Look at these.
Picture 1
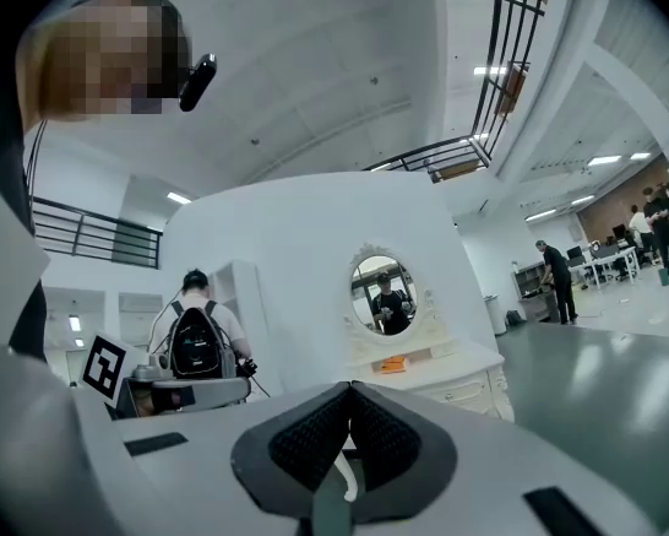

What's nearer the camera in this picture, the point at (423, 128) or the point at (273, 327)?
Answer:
the point at (273, 327)
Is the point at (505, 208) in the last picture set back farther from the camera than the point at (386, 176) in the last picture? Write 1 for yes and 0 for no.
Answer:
1
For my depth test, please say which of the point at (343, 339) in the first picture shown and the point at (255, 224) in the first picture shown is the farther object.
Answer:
the point at (255, 224) in the first picture shown
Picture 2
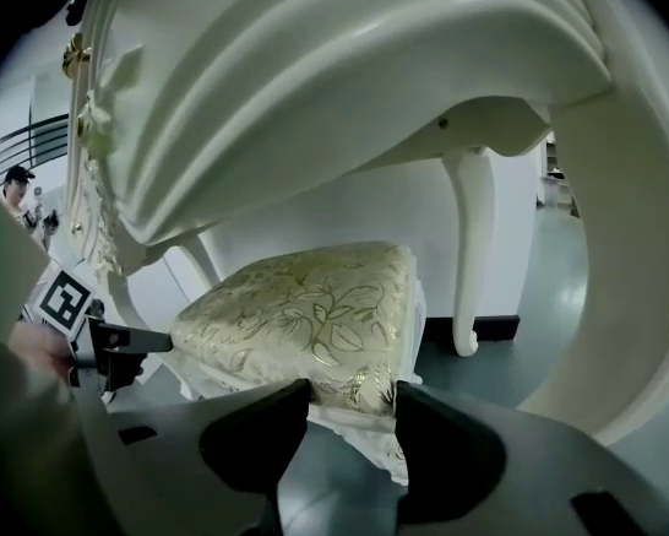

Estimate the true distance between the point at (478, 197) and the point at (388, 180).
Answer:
about 20 cm
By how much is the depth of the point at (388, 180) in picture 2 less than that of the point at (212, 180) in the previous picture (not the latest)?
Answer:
416 cm
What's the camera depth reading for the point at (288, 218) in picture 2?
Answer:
about 54 cm
